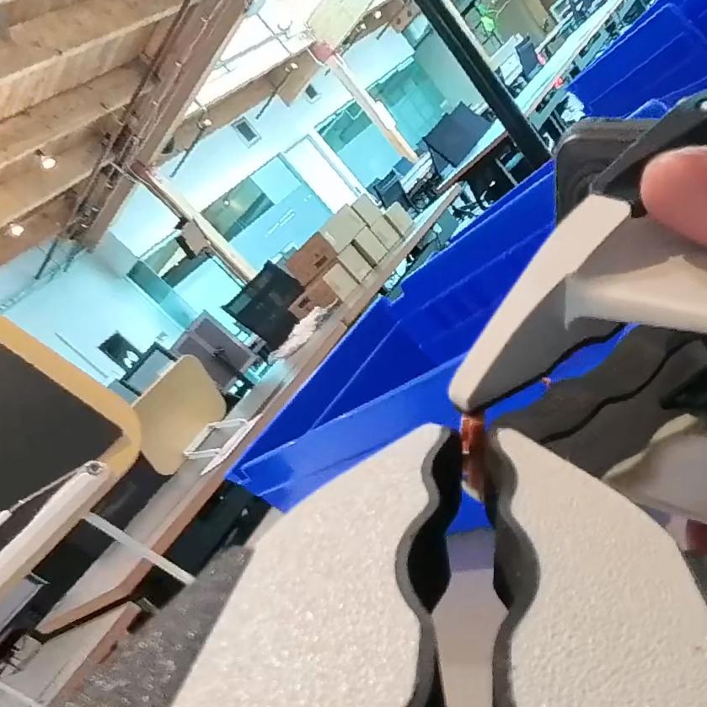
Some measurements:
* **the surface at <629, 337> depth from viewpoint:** 6.9 in
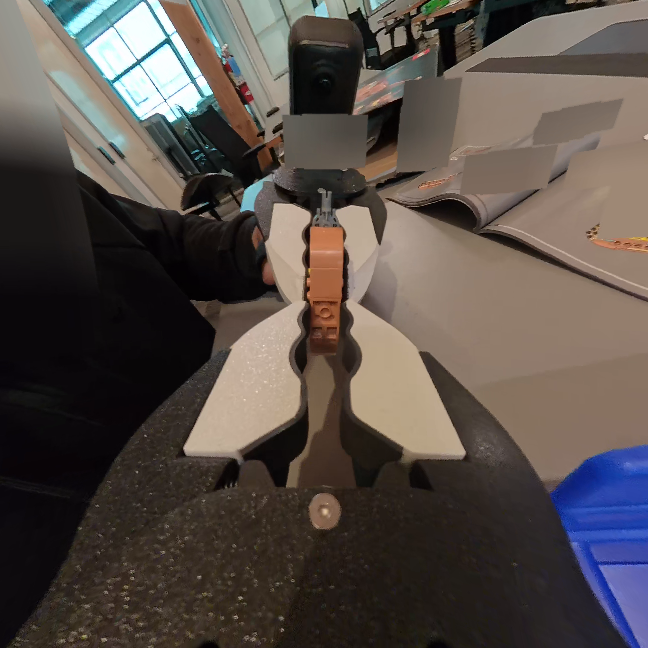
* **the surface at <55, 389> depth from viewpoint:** 7.1 in
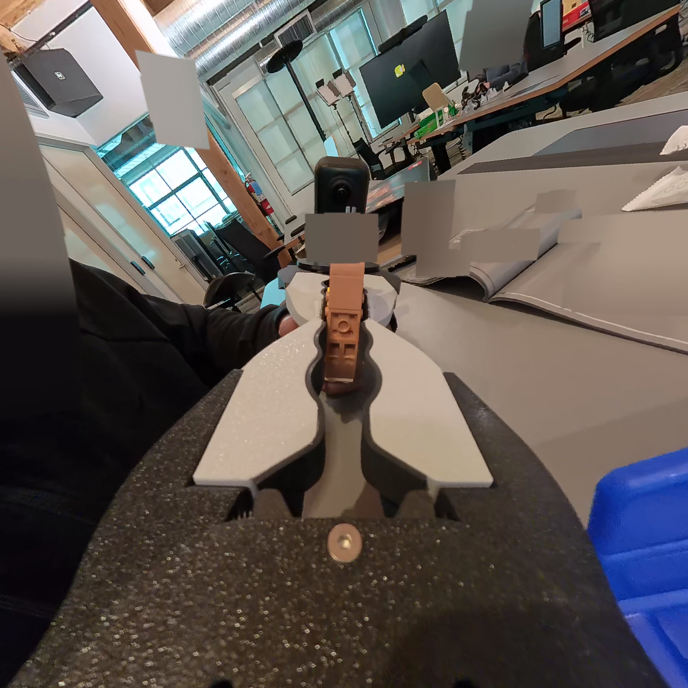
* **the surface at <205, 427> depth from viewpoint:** 2.9 in
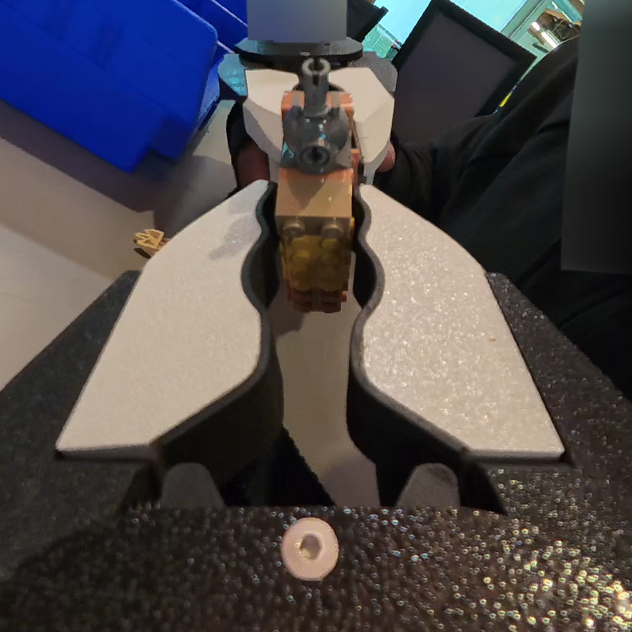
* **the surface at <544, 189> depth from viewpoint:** 12.3 in
